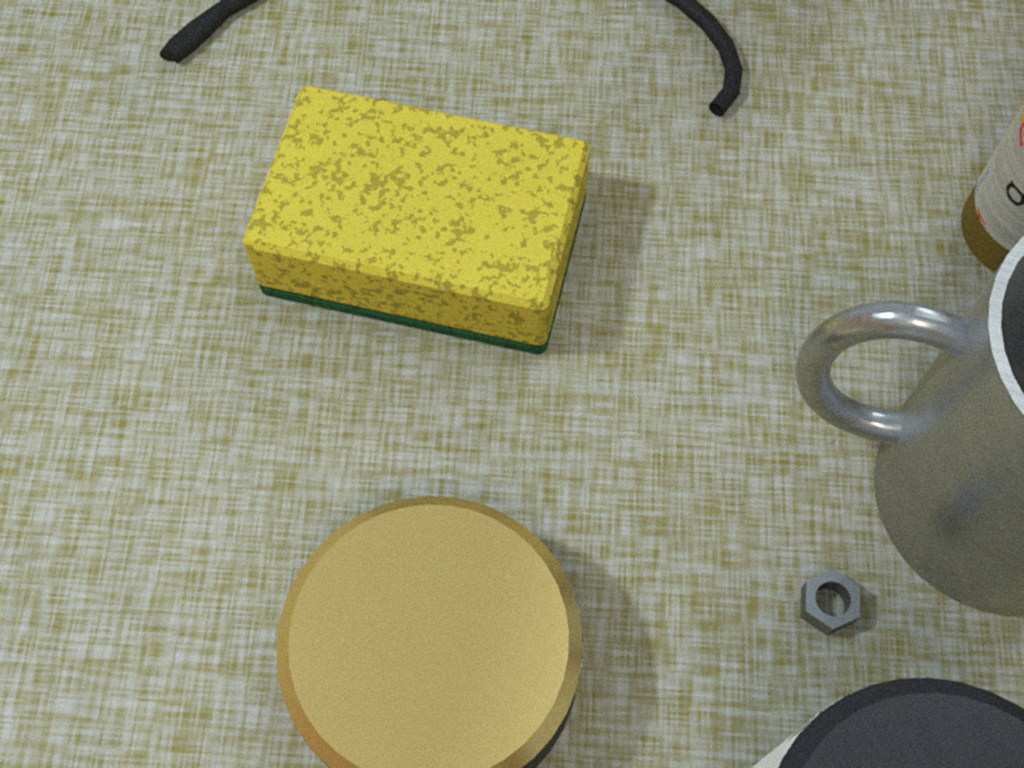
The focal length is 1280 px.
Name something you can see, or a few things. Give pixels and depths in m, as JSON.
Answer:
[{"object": "nut", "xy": [840, 588], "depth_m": 0.386}, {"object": "can", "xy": [430, 641], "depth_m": 0.349}]

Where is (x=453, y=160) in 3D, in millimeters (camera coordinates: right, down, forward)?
(-19, -73, 414)

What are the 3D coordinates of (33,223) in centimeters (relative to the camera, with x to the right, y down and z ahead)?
(-16.7, -5.6, 44.6)

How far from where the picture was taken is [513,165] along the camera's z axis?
1.356 feet

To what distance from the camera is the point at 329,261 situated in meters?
0.40

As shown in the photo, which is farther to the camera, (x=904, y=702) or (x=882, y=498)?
(x=882, y=498)

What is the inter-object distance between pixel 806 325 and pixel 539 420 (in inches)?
3.79

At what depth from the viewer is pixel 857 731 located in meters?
0.27

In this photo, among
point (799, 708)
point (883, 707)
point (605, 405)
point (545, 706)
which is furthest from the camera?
point (605, 405)

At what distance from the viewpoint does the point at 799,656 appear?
38.2cm

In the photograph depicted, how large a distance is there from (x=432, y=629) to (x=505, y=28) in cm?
24.0

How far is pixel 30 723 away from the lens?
0.38 metres

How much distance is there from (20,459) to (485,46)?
221 mm

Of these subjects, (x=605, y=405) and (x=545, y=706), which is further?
(x=605, y=405)

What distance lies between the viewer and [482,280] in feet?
1.30

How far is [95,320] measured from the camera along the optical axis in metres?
0.43

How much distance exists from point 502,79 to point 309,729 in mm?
247

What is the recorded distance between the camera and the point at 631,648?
15.10 inches
